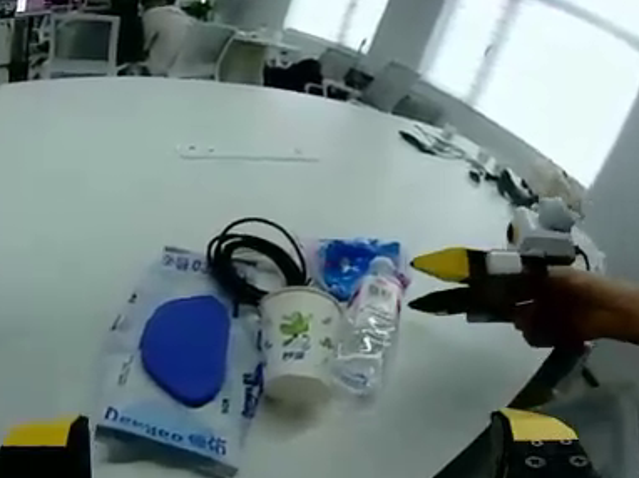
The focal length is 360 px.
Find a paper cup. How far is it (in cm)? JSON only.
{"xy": [301, 316], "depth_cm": 28.2}
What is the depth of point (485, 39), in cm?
196.5
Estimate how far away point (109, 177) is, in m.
0.459
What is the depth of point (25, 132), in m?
0.504
